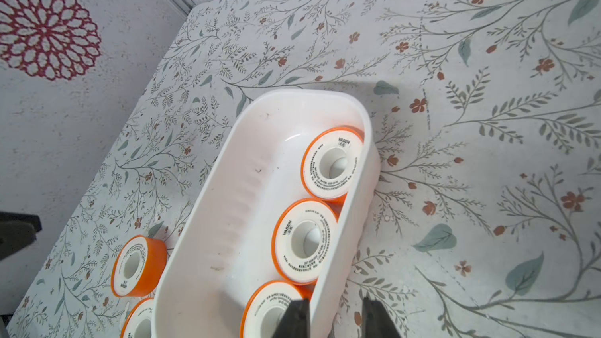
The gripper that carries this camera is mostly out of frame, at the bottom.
The forward offset of the roll at (x=330, y=158) from the gripper's fingertips along the gripper's pointing direction is 19 centimeters.
To line up with the shallow white plastic storage tub at (x=219, y=265), the gripper must shift left.
Along the gripper's pointing direction, the shallow white plastic storage tub at (x=219, y=265) lies ahead of the fingertips by 15 centimeters.
